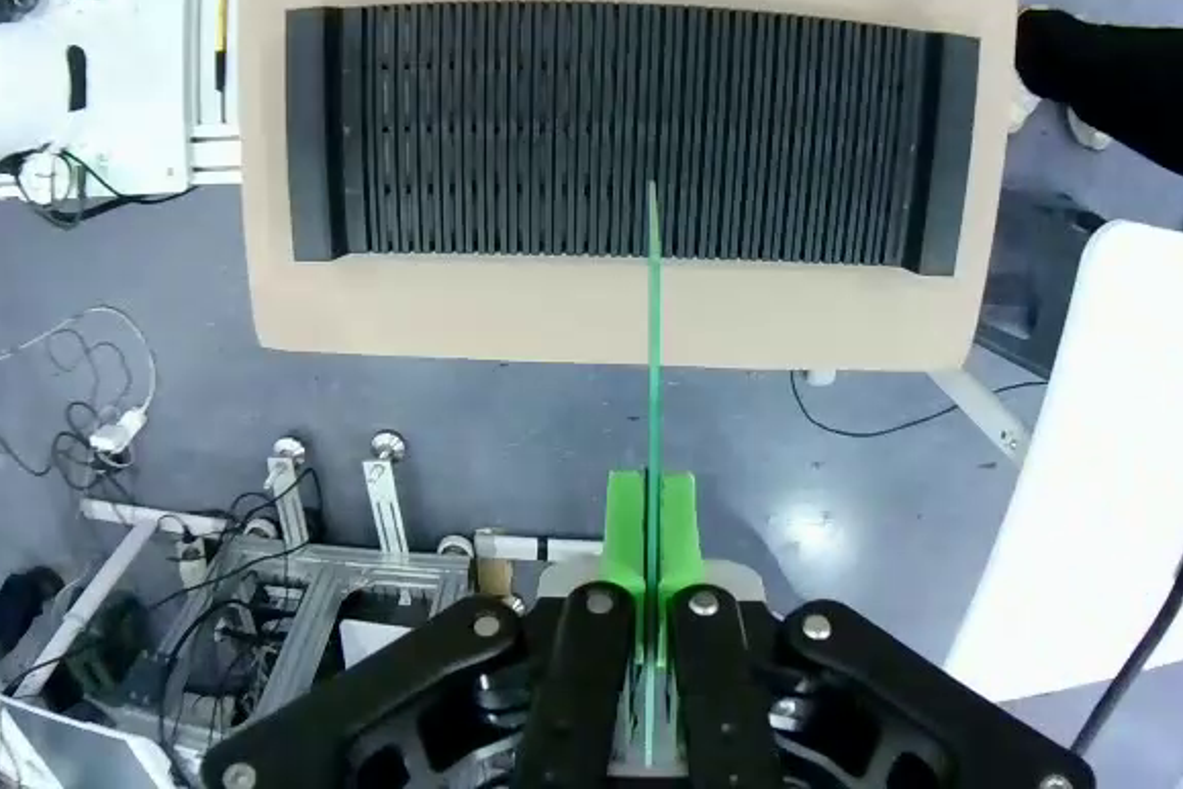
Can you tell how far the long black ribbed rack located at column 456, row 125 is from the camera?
Roughly 48.2 cm from the viewpoint.
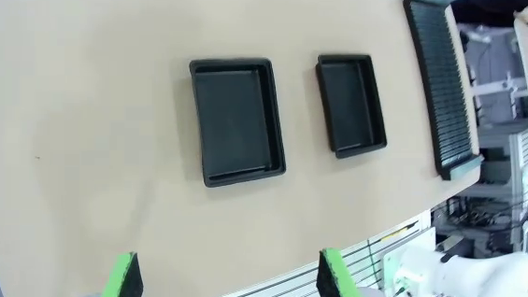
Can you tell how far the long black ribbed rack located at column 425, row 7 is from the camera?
Roughly 70.9 cm from the viewpoint.
